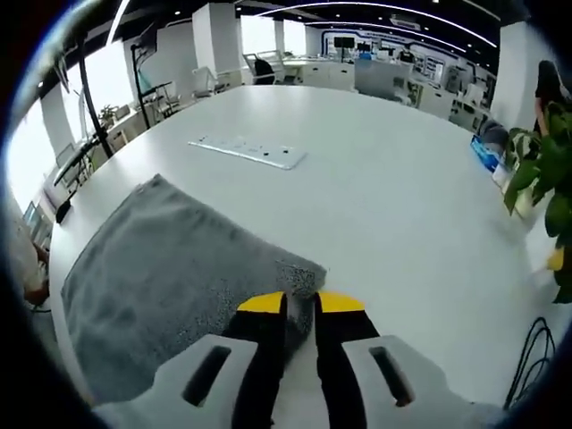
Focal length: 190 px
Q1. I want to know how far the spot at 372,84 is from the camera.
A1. 161.1 centimeters.

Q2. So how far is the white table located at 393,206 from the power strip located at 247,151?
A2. 25.5 centimeters.

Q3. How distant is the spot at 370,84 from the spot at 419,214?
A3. 205.5 centimeters.

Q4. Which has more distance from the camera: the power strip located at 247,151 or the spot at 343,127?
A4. The spot at 343,127.

